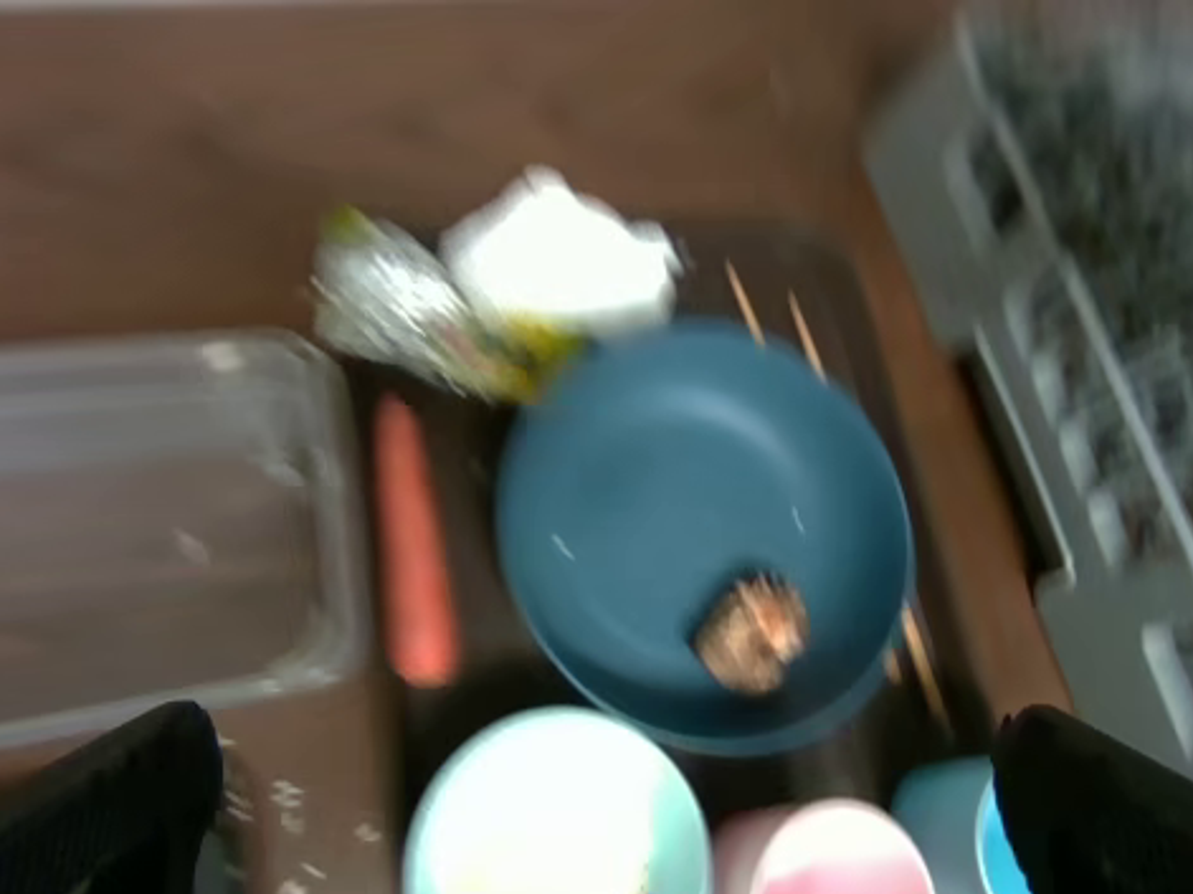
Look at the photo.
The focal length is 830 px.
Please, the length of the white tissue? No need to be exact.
around 13 centimetres

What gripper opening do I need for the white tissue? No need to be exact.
around 7 centimetres

